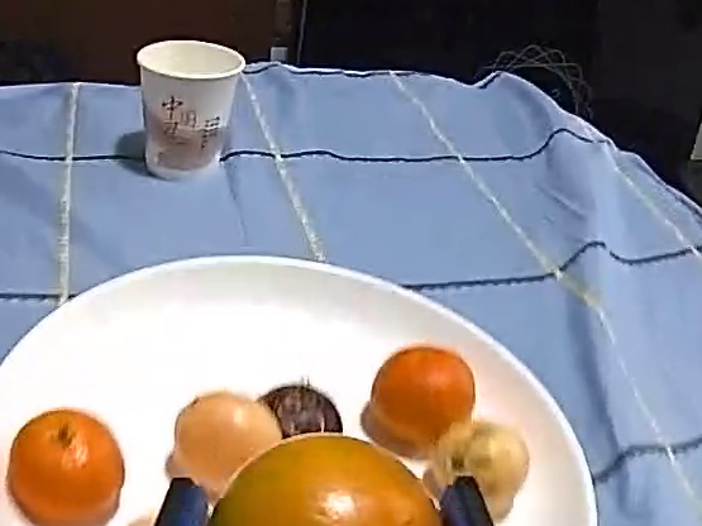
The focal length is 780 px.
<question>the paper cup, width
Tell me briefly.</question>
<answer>The width of the paper cup is 5.8 cm.</answer>
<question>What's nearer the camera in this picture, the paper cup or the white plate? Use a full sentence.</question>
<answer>Checking the paper cup against the white plate, the one with less depth is the white plate.</answer>
